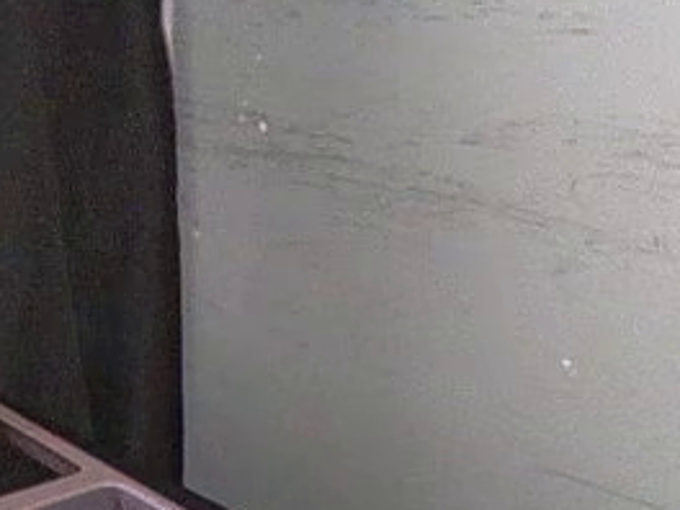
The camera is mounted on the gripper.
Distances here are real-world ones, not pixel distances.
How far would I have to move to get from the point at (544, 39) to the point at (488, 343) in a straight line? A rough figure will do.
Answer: 23 centimeters.
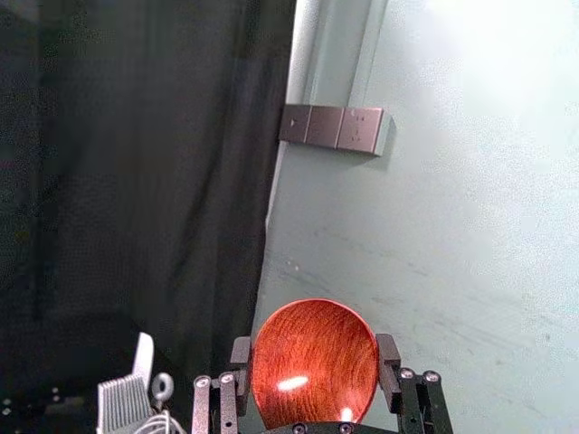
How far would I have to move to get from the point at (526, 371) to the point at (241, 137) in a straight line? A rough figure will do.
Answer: 71 centimeters.
